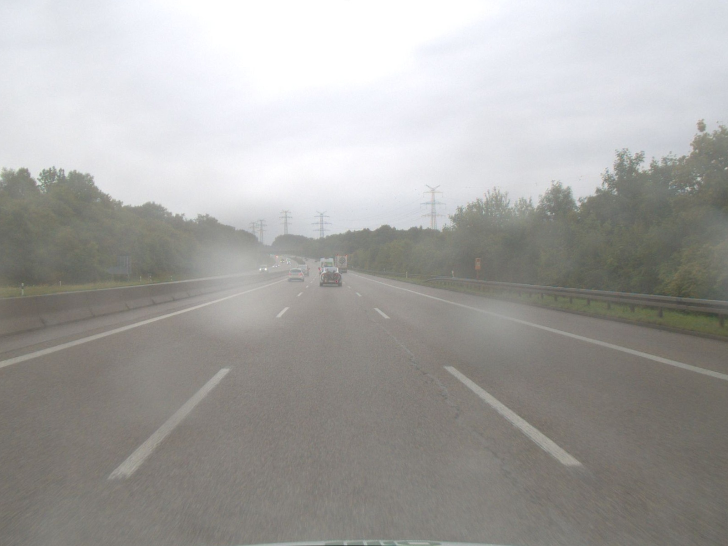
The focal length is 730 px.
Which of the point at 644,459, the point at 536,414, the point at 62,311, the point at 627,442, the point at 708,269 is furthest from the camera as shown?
the point at 708,269

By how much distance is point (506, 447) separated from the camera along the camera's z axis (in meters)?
6.51

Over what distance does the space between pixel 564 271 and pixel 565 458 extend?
37114 mm

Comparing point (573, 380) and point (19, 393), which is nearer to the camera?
point (19, 393)

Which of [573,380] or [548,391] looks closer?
[548,391]

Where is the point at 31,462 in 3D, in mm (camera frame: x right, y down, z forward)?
(-2655, 1446, 5799)

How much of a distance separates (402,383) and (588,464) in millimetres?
4417

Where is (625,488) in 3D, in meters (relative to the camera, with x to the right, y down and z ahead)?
(1.86, 1.46, 5.28)

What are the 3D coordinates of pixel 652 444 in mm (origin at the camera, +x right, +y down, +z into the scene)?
(2573, 1458, 6639)

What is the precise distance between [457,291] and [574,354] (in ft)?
123

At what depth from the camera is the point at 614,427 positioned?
7278 millimetres

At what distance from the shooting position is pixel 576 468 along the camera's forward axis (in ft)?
19.1

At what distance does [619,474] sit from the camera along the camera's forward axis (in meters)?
5.65

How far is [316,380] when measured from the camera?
33.9 ft

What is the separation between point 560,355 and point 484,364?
7.55ft

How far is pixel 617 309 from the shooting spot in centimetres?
2563

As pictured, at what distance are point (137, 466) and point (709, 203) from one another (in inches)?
1048

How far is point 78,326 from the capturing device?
65.4 feet

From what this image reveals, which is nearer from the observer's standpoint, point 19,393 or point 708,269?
point 19,393

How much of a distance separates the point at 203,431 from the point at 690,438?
4.61m

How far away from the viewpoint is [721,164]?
27.8 m

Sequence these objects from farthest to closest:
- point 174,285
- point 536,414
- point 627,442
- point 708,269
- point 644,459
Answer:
point 174,285 > point 708,269 > point 536,414 > point 627,442 > point 644,459

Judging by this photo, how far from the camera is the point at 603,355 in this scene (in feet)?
44.3
